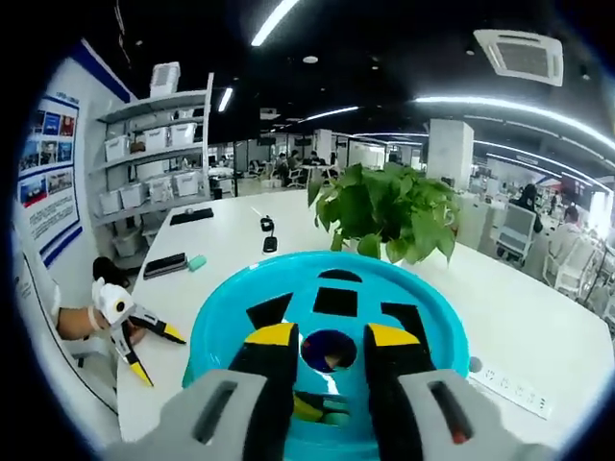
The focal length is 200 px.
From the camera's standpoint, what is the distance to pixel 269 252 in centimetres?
63.6

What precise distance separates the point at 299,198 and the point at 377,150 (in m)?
4.908

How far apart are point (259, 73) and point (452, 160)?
4.961m

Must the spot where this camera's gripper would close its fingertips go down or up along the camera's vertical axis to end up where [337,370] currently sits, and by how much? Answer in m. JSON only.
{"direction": "down", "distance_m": 0.024}

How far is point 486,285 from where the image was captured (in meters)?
0.461

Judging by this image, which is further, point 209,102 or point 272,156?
point 272,156

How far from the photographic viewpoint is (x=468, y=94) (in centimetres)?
221.5

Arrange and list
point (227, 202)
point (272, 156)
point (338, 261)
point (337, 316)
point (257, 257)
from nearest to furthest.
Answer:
point (337, 316), point (338, 261), point (257, 257), point (227, 202), point (272, 156)

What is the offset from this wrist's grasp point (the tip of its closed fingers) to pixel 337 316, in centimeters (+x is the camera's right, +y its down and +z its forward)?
(-0.1, 0.6, 1.4)

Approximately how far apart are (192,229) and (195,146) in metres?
1.269

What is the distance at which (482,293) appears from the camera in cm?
43.0

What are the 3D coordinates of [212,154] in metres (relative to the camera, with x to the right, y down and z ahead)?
(-3.264, -2.380, 4.967)

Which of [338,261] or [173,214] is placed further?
[173,214]

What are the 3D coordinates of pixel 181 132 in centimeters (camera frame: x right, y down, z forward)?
(-150.0, -108.3, 152.6)

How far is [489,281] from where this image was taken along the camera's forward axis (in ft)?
1.563

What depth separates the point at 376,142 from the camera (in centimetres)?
541.5

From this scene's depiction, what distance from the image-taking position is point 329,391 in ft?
0.279

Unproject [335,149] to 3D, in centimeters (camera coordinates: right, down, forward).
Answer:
(36.5, -253.3, 560.5)

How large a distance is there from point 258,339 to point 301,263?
0.118 metres

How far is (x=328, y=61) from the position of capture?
2.297m

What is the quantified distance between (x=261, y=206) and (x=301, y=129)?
5.226m

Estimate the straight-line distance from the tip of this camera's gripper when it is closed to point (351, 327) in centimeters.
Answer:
1.4

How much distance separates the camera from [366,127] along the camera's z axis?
5.166 metres

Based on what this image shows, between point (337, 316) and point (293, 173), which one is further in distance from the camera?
point (293, 173)

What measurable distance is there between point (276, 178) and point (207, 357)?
6.380 metres

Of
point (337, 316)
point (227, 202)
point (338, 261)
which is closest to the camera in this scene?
point (337, 316)

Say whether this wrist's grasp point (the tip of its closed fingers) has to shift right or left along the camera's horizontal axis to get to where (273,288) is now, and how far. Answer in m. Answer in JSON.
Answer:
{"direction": "left", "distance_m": 0.055}
